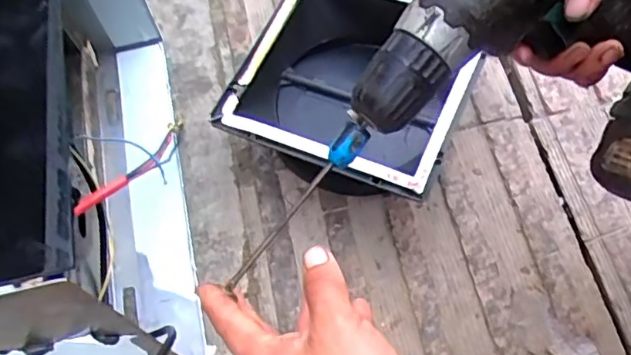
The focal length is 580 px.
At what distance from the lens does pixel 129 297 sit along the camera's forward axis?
562mm

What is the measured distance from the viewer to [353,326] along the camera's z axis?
0.25 meters

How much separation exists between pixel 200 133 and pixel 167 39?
0.543 feet

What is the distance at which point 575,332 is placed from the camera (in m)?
0.50

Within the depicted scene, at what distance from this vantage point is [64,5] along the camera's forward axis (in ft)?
2.03

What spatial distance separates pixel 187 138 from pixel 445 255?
1.030ft

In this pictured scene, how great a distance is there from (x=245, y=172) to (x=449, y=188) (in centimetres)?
21.2

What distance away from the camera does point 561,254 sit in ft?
1.74

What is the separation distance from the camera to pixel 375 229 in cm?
56.4

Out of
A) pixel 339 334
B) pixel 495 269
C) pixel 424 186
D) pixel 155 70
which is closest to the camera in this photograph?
pixel 339 334

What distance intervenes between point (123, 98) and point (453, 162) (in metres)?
0.39

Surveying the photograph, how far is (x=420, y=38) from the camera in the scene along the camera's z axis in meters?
0.31

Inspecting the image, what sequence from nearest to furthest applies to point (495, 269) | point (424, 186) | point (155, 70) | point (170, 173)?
point (424, 186), point (495, 269), point (170, 173), point (155, 70)

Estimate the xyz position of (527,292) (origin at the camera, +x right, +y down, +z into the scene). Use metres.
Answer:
(0.190, 0.103, 0.519)

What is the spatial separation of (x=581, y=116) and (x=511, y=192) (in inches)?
4.73

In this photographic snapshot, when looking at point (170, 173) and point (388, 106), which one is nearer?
point (388, 106)

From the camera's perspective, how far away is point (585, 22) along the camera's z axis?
343mm

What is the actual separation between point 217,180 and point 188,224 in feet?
0.20

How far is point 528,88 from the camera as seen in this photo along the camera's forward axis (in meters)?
0.61

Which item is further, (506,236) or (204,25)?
(204,25)

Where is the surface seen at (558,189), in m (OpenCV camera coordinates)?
(0.236, 0.012, 0.563)

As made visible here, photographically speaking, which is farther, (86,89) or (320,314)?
(86,89)

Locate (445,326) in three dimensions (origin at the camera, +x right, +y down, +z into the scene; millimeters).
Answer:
(115, 132, 513)
